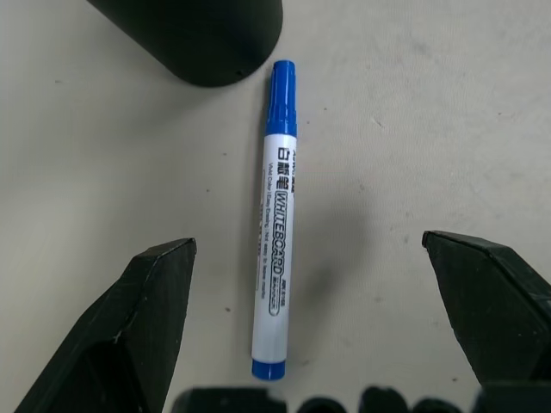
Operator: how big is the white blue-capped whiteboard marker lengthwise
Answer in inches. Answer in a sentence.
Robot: In real life, the white blue-capped whiteboard marker is about 5.0 inches long.
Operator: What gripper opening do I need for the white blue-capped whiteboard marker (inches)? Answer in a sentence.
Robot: The width of the white blue-capped whiteboard marker is 0.5 inches.
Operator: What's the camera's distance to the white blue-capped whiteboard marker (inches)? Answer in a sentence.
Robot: In camera coordinates, the white blue-capped whiteboard marker has a depth of 5.2 inches.
